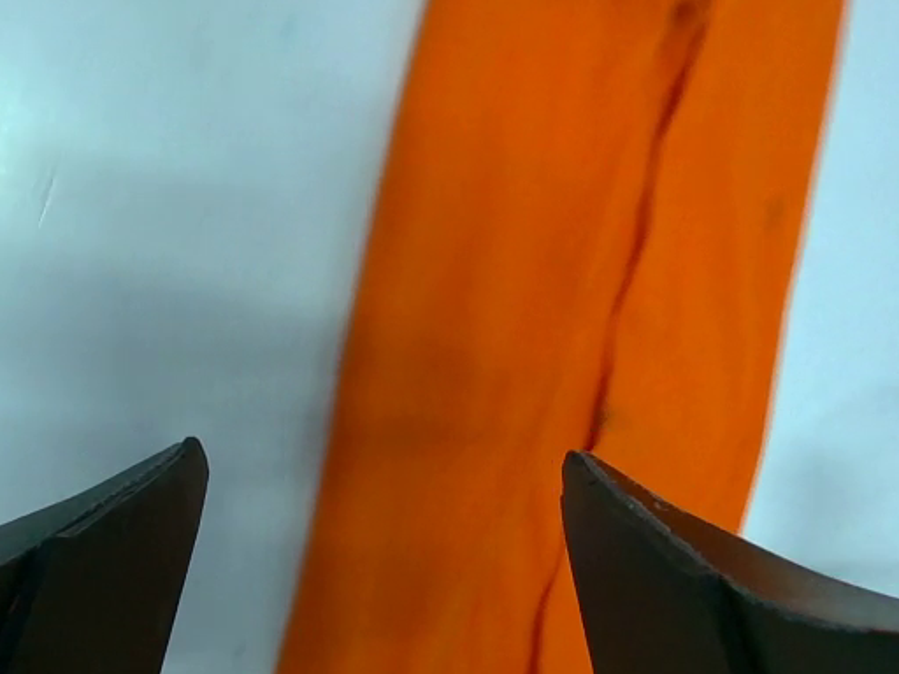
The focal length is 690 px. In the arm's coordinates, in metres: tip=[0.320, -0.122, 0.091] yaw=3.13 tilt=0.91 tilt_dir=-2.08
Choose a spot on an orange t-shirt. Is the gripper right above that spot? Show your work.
Orange t-shirt: at (552, 395)
Where the gripper would land: (260, 409)
Offset right in the image: about 0.109 m
Offset up in the image: about -0.001 m
Image right, in the arm's axes = (cos(yaw), sin(yaw)) = (cos(3.13), sin(3.13)) = (-1.000, 0.012)
Image up, in the arm's axes = (-sin(yaw), cos(yaw)) = (-0.012, -1.000)
Move = offset right * image right + offset up * image up = 0.109 * (-1.000, 0.012) + (-0.001) * (-0.012, -1.000) = (-0.109, 0.002) m
New position = tip + move = (0.320, -0.122) + (-0.109, 0.002) = (0.211, -0.120) m
Distance to move = sqrt((-0.109)^2 + 0.002^2) = 0.109 m
Lined up (within 0.02 m)? 0.109 >= 0.02, so no
